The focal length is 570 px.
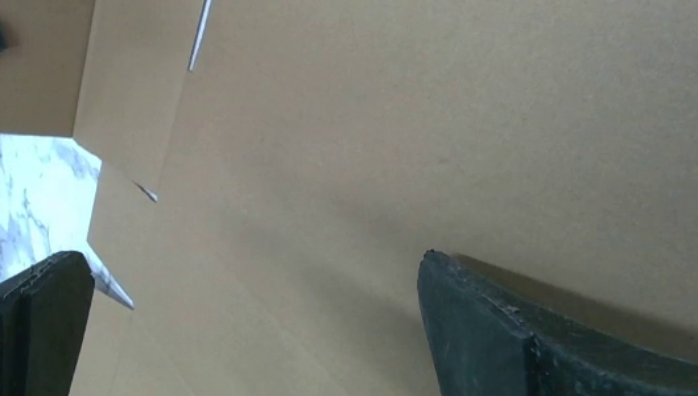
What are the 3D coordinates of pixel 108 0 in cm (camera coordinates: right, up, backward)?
(-12.4, 10.3, -28.2)

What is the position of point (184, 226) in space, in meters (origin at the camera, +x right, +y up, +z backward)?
(-0.071, -0.012, -0.239)

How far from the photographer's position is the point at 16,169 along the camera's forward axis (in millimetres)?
394

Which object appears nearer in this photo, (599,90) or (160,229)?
(599,90)

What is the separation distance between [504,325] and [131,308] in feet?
0.733

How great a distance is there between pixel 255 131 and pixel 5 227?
31.7 cm

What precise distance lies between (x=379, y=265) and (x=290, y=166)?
1.89 inches

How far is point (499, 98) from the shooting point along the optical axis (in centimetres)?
14.4

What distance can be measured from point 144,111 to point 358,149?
0.135m

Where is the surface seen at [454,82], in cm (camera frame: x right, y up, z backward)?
(2.6, 3.0, -15.1)

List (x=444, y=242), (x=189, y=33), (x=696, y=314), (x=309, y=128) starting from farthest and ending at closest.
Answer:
(x=189, y=33), (x=309, y=128), (x=444, y=242), (x=696, y=314)

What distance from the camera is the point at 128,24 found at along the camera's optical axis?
0.879 feet

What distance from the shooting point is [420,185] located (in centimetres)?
15.9

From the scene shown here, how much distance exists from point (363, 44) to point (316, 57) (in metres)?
0.020

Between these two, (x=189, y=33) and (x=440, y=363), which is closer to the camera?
(x=440, y=363)

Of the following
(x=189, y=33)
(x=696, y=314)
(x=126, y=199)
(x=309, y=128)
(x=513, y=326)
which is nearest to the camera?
(x=513, y=326)

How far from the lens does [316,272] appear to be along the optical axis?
7.34 inches

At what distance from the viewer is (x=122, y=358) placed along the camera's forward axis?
11.14 inches

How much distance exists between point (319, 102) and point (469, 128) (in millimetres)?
54

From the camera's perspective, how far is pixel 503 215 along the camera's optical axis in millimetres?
144

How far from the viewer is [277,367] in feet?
0.657

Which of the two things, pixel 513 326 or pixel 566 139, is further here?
pixel 566 139

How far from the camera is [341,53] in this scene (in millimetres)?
177
